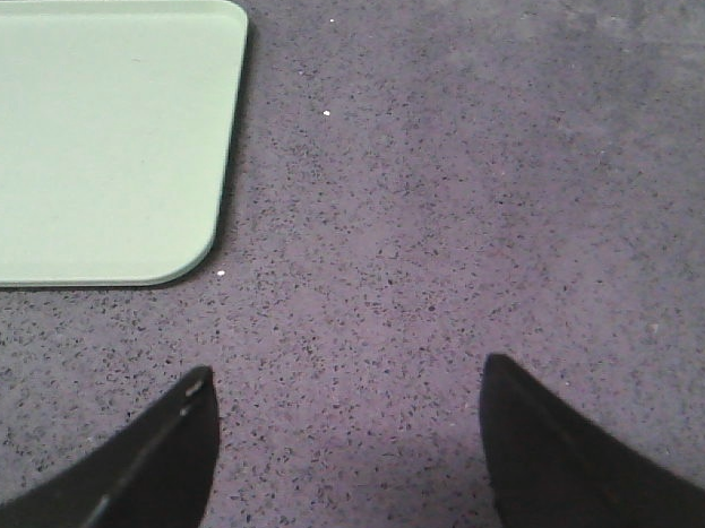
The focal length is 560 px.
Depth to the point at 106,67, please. Along the camera's viewing axis, the point at 106,67 is 405 millimeters out.
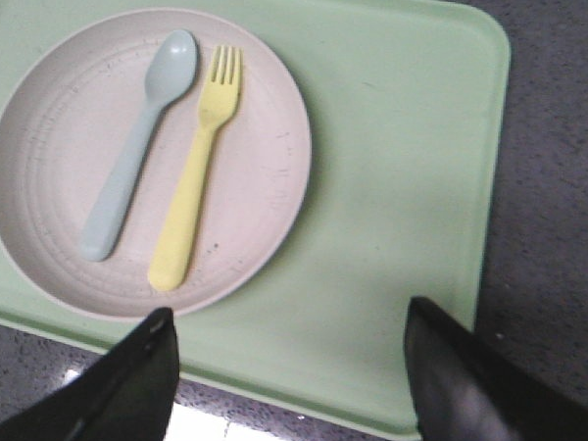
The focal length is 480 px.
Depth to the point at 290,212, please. Along the camera's viewing axis, the point at 290,212 is 272 millimeters out.
